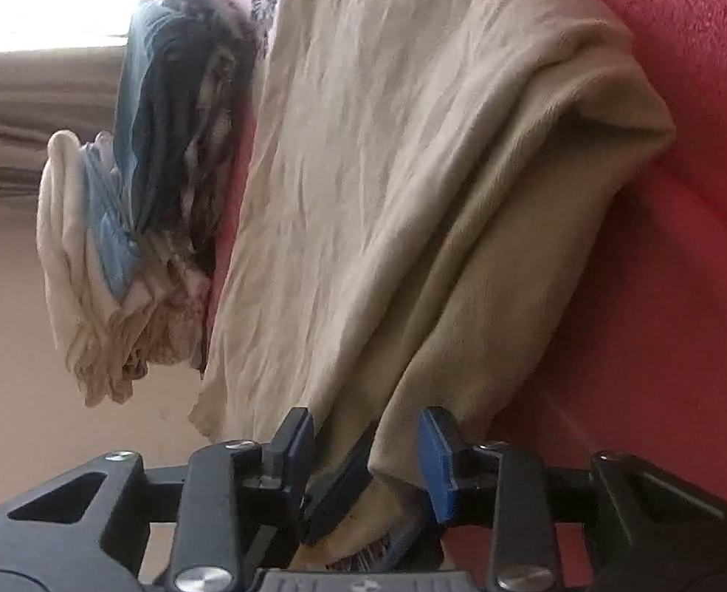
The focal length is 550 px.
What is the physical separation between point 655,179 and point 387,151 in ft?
0.343

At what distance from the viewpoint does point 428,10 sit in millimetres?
167

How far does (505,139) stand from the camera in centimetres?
10.1

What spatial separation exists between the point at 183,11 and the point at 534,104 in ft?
1.614

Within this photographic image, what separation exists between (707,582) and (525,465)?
42 millimetres

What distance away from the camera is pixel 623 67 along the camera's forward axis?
87 millimetres

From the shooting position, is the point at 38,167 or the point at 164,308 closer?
the point at 164,308

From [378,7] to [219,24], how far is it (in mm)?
338

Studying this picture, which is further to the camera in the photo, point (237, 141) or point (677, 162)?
point (237, 141)

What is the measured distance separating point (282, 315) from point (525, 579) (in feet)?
0.925

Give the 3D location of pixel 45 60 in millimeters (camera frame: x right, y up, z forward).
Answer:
(-1054, 774, 1479)

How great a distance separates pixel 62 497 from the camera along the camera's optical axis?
71 millimetres

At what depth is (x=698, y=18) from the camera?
0.098 m

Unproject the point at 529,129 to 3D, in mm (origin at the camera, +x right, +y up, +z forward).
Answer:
(31, 31, 97)

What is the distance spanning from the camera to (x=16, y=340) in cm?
151.9

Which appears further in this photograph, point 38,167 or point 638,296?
point 38,167

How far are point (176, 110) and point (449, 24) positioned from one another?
406mm

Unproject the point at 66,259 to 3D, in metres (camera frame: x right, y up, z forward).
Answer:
(-0.364, 0.044, 0.606)

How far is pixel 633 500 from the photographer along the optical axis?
0.229 feet

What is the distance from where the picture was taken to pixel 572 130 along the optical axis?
0.319ft

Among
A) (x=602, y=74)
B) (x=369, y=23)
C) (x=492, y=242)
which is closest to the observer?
(x=602, y=74)

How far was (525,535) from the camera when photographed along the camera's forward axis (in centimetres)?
6.7

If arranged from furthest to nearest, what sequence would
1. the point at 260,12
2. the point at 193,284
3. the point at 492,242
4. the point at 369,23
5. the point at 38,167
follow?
the point at 38,167, the point at 193,284, the point at 260,12, the point at 369,23, the point at 492,242
